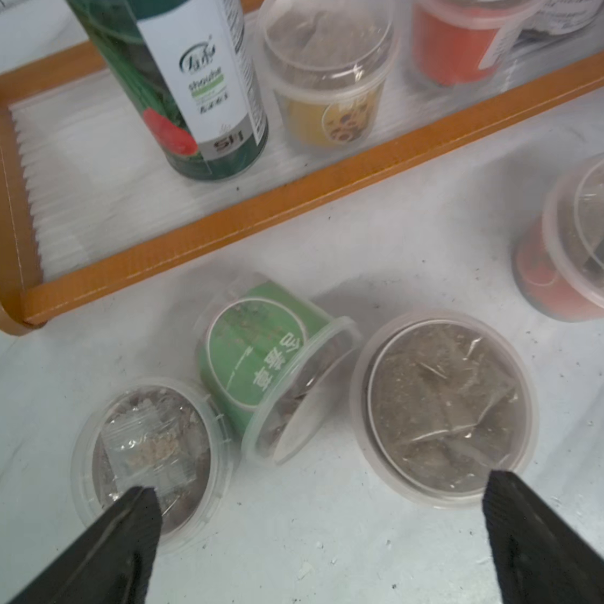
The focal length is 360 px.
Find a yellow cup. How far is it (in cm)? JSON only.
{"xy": [326, 69], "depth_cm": 17.9}
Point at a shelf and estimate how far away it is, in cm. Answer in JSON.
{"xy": [269, 214], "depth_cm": 22.4}
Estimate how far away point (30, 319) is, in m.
0.220
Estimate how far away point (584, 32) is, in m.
0.259
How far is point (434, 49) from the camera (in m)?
0.219
